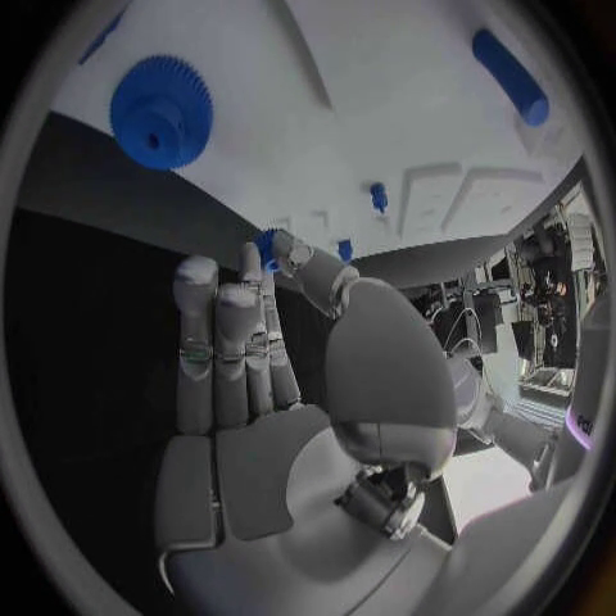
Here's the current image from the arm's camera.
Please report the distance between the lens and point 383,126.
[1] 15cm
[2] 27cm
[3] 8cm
3
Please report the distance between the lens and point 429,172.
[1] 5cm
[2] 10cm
2
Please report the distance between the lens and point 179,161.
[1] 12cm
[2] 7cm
2
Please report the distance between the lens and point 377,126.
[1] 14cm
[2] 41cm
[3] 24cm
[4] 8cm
4
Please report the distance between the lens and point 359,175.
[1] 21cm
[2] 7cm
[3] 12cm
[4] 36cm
3
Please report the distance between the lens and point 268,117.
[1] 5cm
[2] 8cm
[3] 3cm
2
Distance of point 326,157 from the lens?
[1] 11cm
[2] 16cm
1
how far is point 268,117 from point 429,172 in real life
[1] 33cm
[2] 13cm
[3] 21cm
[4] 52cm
2
